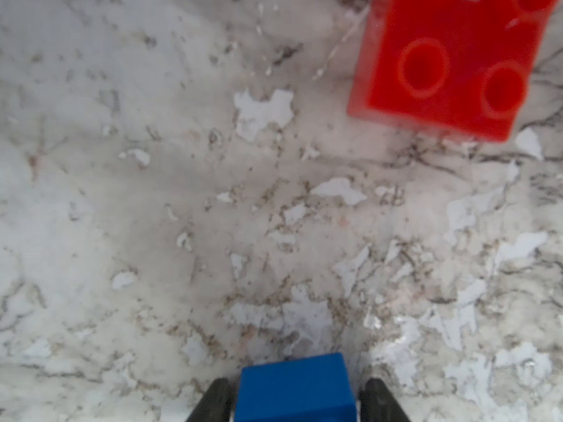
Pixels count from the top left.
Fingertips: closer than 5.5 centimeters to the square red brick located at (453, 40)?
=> no
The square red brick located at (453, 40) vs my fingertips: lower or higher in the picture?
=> higher
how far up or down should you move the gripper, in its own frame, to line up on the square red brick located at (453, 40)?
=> up 9.0 centimeters
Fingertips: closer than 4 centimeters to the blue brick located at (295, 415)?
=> yes
